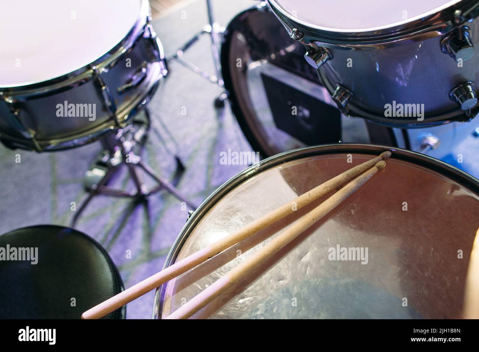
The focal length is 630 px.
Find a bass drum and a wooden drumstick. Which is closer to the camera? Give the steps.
Bass drum: pixel (284, 90), depth ≈ 117.6 cm
Wooden drumstick: pixel (225, 242), depth ≈ 73.2 cm
Comparison: 73.2 < 117.6
Closer to the camera: wooden drumstick
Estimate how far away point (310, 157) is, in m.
0.81
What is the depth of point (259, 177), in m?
0.80
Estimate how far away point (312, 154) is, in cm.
80.6
